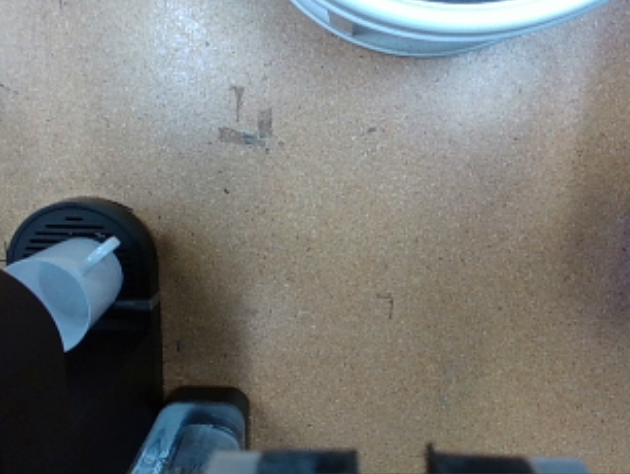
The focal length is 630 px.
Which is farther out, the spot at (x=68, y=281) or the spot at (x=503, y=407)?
The spot at (x=503, y=407) lies farther out.

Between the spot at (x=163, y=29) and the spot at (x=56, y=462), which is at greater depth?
The spot at (x=163, y=29) is the farther one.

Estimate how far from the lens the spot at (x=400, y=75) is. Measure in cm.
Approximately 51.5 centimetres.

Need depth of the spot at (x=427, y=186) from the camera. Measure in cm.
It's 53.5 centimetres away.

